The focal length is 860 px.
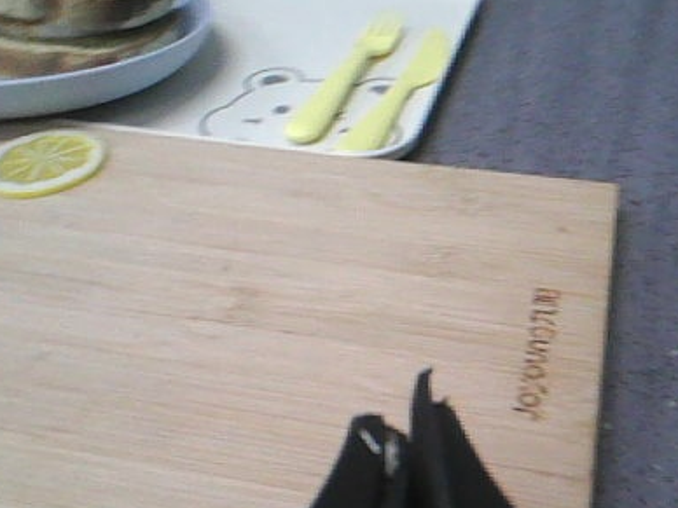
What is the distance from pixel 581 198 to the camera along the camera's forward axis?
390 millimetres

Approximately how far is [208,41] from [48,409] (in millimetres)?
341

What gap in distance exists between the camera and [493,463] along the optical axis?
0.903ft

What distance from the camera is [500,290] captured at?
0.343 metres

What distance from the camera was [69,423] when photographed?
303 mm

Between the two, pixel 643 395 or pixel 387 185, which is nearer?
pixel 643 395

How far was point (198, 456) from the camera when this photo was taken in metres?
0.287

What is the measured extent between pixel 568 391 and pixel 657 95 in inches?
10.74

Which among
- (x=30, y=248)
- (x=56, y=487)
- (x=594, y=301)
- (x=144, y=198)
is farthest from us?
(x=144, y=198)

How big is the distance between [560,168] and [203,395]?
9.12 inches

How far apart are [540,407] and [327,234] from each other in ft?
0.429

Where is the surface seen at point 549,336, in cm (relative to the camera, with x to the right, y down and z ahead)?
(7.9, 3.1, 31.9)

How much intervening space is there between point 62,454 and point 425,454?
0.732 ft

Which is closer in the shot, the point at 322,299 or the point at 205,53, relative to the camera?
the point at 322,299

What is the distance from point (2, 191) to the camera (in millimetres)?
418

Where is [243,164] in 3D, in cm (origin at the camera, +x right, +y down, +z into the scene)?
(-4.7, -4.4, 43.1)

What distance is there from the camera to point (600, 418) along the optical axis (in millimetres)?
308

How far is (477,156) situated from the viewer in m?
0.457

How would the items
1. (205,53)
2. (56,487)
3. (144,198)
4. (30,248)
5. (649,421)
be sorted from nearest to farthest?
(56,487) → (649,421) → (30,248) → (144,198) → (205,53)

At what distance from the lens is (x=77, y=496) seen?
0.915ft

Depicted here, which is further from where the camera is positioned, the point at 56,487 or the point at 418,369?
the point at 418,369

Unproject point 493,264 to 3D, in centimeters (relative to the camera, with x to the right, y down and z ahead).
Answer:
(6.5, 0.4, 35.6)

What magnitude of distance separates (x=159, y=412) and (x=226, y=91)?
27.2 cm
